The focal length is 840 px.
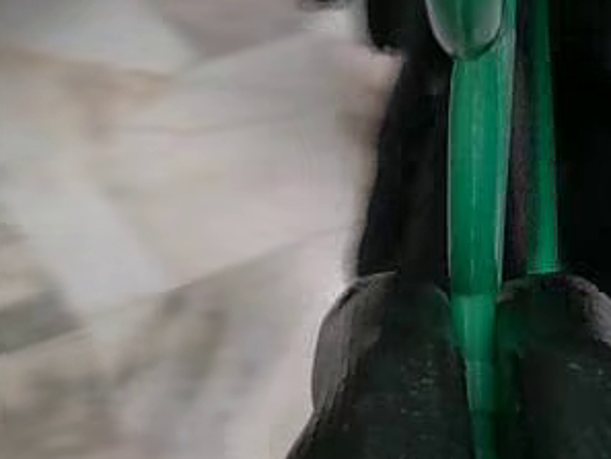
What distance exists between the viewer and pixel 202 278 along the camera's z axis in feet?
3.102

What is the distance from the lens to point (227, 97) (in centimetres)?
104.6

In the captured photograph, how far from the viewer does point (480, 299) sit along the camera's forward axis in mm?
86

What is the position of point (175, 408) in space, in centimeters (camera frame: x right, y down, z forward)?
(-13.3, 19.0, 88.8)

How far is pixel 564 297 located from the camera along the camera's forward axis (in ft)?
0.251

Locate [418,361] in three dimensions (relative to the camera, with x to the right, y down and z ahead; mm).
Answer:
(10, 12, 71)

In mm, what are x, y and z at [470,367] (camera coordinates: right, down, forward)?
(17, 14, 82)

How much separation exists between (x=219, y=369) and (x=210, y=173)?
239mm

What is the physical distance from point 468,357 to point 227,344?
2.743 feet

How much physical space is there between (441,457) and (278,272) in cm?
86.6

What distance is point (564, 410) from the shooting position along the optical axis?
6.1 cm

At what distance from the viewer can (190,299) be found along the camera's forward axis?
36.91 inches

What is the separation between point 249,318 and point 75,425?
8.41 inches

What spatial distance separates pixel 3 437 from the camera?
3.010 feet

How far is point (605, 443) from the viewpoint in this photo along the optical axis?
0.190ft

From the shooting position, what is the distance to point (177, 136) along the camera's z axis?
1.036 m
